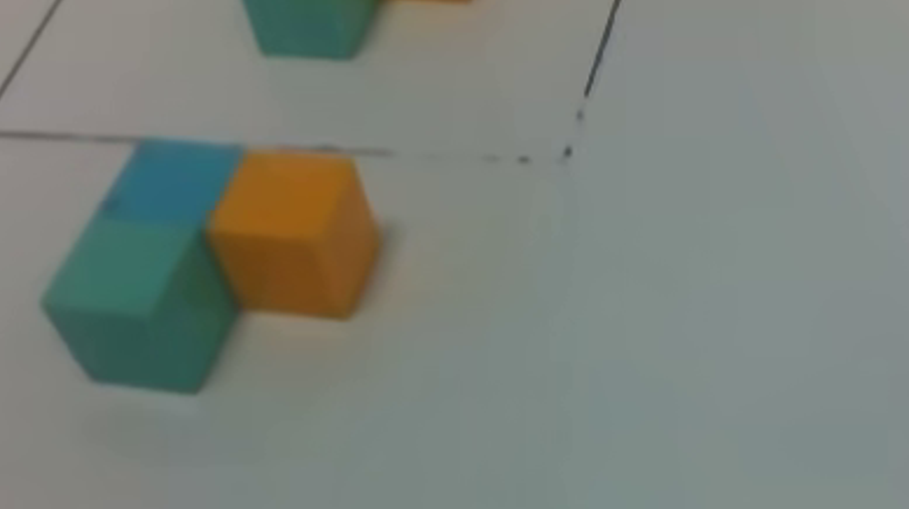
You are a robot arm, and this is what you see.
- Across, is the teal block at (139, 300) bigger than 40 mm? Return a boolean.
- true
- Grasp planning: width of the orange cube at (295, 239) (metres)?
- Around 0.058 m across.
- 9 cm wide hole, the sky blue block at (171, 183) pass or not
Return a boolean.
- true
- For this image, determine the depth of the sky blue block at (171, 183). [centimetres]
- That's 46.9 cm.
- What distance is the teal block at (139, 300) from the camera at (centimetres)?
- Depth: 43.8 cm.
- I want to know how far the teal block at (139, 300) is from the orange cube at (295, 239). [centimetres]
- Approximately 5.1 cm.
